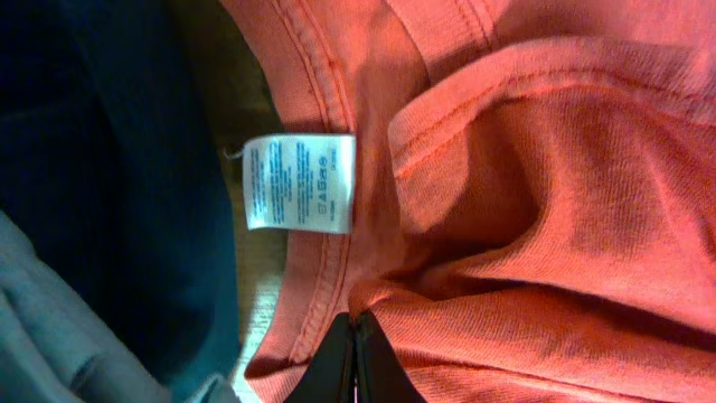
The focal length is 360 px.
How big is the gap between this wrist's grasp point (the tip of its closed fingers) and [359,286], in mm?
39

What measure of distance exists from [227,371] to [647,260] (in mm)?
161

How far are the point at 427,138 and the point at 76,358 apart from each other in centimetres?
10.9

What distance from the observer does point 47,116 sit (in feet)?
0.353

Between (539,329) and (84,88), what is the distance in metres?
0.158

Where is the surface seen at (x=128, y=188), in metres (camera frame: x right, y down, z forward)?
(-0.074, -0.004, 0.116)

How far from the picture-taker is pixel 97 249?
124 millimetres

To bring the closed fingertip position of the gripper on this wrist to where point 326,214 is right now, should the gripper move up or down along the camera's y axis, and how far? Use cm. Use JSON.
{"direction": "up", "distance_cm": 2.9}

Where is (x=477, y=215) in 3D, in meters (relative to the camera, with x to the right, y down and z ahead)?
(0.038, 0.004, 0.116)

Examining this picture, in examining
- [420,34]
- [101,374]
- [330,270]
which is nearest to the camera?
[101,374]

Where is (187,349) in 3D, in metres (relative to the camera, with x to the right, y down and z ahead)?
(-0.061, 0.053, 0.128)

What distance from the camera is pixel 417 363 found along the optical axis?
4.87 inches

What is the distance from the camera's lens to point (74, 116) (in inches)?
4.42

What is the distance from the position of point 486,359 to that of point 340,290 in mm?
57

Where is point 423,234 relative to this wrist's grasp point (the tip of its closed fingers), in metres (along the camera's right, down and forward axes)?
(0.023, -0.023, 0.027)

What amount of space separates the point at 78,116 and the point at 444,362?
0.142 m

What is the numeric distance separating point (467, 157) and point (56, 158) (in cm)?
12.7

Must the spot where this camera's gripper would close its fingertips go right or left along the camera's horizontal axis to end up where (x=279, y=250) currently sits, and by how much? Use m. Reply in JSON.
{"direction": "left", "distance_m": 0.031}

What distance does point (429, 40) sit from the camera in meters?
0.110

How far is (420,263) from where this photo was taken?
4.95 inches

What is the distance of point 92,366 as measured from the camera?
0.088 meters

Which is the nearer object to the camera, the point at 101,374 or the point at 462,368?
the point at 101,374

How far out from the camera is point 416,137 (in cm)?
11.3

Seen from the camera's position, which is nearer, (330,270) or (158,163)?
(158,163)

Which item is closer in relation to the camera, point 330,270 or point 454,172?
point 454,172

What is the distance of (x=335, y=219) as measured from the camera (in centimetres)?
12.7

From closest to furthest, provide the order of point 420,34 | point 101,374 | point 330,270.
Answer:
point 101,374 → point 420,34 → point 330,270
